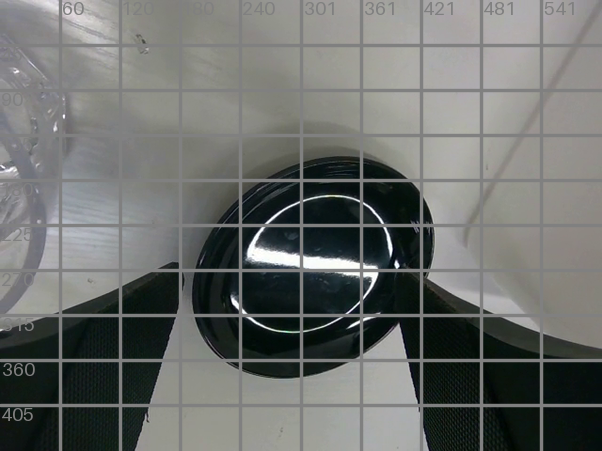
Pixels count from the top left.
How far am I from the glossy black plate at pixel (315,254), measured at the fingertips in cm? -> 7.1 centimeters
